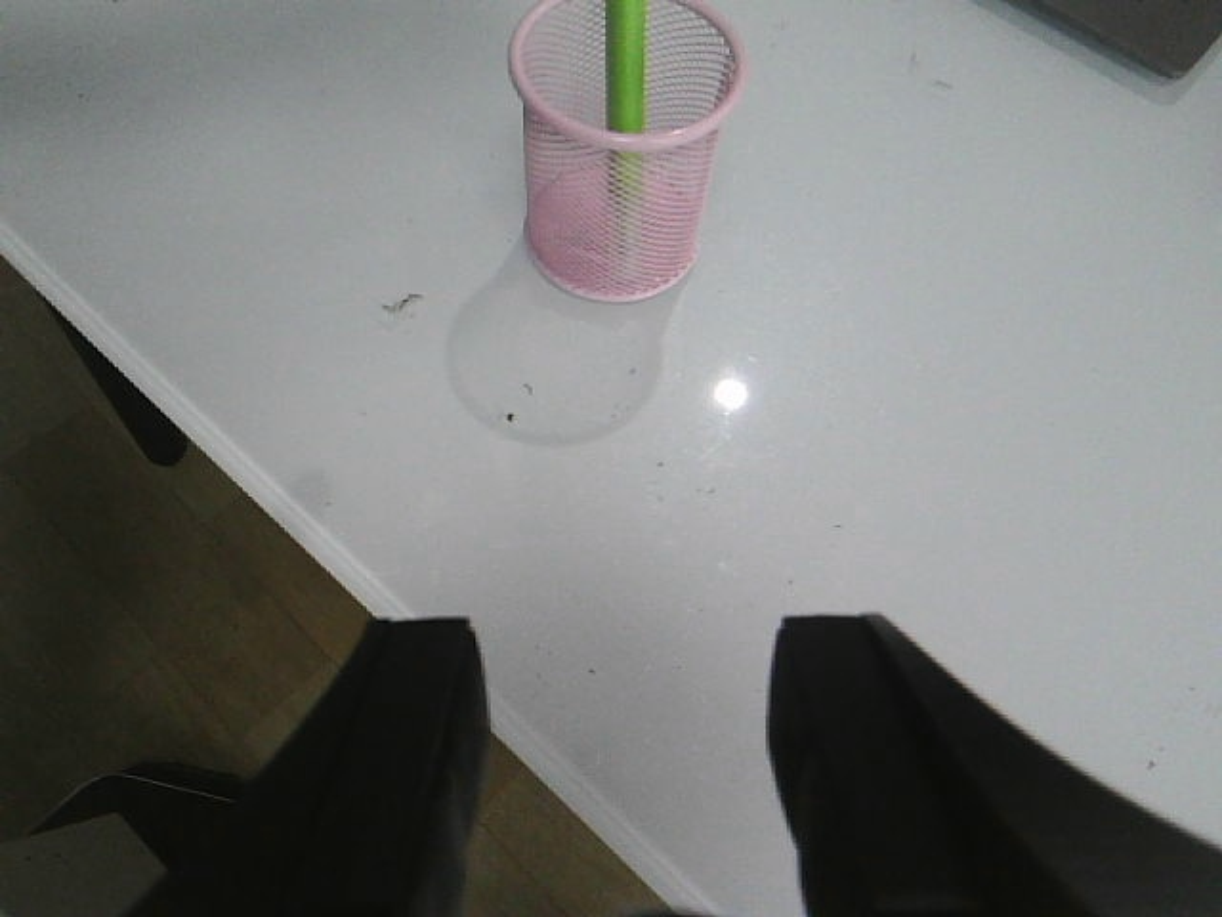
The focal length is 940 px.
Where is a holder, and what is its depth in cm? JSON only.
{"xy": [571, 209], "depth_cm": 37.6}
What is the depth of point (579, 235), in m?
0.389
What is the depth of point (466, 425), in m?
0.388
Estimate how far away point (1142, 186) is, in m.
0.475
